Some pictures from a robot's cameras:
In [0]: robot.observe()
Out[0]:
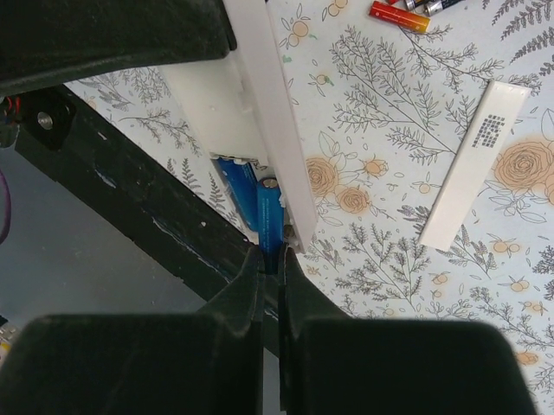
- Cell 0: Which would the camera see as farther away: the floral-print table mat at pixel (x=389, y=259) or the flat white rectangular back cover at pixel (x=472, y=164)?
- the floral-print table mat
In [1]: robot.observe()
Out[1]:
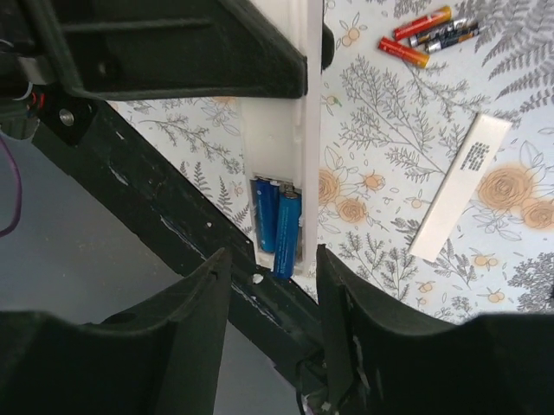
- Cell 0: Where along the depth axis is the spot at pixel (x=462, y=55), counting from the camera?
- 9.9 in
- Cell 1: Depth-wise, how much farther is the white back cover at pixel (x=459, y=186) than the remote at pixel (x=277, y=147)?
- 7.1 in
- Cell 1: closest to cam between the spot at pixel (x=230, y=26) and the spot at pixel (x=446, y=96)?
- the spot at pixel (x=230, y=26)
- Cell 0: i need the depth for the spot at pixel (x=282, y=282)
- 4.0 in
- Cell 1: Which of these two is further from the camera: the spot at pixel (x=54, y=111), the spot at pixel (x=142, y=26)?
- the spot at pixel (x=54, y=111)
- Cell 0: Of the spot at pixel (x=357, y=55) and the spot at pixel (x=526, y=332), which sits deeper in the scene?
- the spot at pixel (x=526, y=332)
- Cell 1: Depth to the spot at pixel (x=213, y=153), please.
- 14.8 in
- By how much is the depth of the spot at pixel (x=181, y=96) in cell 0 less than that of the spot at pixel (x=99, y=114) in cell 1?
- 11.9 in
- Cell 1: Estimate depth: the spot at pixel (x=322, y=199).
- 14.3 in
